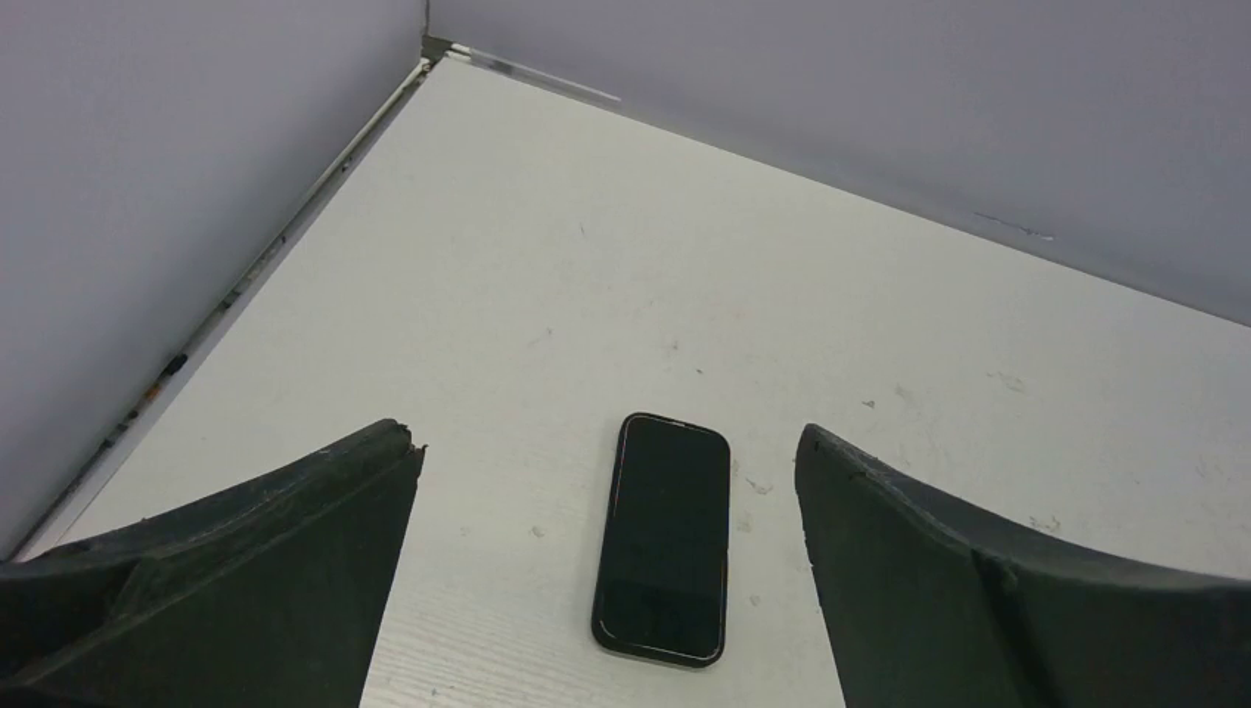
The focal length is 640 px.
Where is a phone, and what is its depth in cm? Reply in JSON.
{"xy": [658, 615], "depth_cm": 35.4}
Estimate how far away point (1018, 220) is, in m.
0.71
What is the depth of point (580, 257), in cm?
52.0
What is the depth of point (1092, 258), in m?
0.72
